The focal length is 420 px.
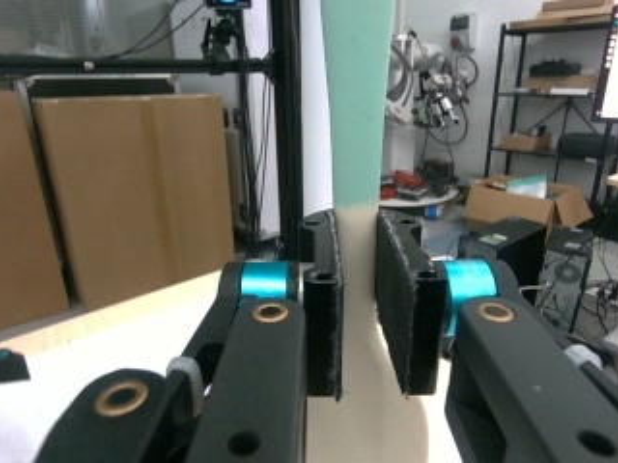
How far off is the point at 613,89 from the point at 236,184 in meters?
1.74

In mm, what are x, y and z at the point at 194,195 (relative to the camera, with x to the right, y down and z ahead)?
(-566, -177, 2077)

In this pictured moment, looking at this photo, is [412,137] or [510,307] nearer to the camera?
[510,307]

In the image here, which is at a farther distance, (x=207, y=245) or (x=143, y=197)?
(x=207, y=245)

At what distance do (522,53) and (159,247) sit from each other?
2.72 meters

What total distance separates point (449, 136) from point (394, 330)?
3.65 m

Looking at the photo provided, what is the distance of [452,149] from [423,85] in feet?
2.13

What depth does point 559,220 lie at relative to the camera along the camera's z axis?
2298mm

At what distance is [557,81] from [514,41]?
1.669ft

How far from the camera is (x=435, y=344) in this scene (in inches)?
3.06

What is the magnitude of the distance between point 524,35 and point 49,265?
318.2 centimetres

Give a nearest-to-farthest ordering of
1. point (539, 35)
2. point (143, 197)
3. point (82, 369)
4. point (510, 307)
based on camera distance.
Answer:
point (510, 307) < point (82, 369) < point (143, 197) < point (539, 35)

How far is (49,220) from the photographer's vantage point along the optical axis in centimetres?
177.0

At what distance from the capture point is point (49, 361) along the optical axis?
1.651 feet

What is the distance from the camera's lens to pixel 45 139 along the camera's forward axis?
1.64 m

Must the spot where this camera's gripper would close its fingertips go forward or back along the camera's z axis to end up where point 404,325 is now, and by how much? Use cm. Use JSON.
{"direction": "back", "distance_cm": 3.3}

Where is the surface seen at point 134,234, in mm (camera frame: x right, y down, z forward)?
(-797, 13, 1921)

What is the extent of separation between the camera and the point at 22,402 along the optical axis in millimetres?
439

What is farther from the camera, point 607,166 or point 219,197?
point 607,166

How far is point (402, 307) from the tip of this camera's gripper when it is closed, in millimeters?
33

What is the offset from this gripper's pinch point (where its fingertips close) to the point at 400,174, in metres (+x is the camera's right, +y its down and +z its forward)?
(0.650, -0.416, 2.900)

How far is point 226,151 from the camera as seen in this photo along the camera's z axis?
2329 millimetres

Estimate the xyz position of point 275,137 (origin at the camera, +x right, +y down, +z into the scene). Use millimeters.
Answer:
(-115, -322, 1442)

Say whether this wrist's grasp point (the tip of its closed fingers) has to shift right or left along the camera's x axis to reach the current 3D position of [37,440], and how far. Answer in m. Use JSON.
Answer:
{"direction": "left", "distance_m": 0.264}

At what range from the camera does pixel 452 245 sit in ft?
8.29

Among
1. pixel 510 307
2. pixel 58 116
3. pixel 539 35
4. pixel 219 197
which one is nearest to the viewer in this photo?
pixel 510 307

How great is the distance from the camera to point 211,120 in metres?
2.06
